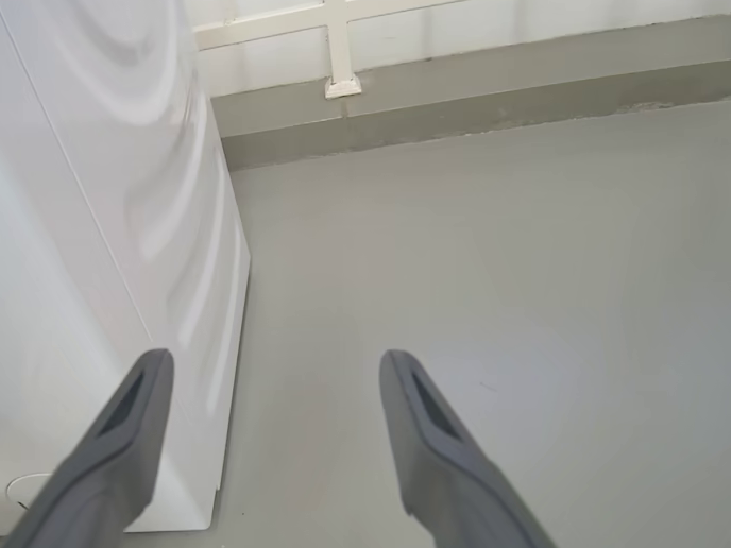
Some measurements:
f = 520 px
[INFO] measured depth of the surface at 321,530 (cm): 44.6
[INFO] the low kerb at pixel 536,80 depth (cm): 98.3
[INFO] depth at the surface at 277,286 (cm): 70.2
[INFO] the surface at 663,518 camera depth (cm): 44.8
[INFO] depth gap the surface at 241,167 vs the surface at 590,318 (cm): 35.1
[INFO] nearest to cam (the surface at 612,417|the surface at 130,89): surface at 130,89
[INFO] d(the surface at 321,530, the low kerb at pixel 536,80) (cm): 84.3
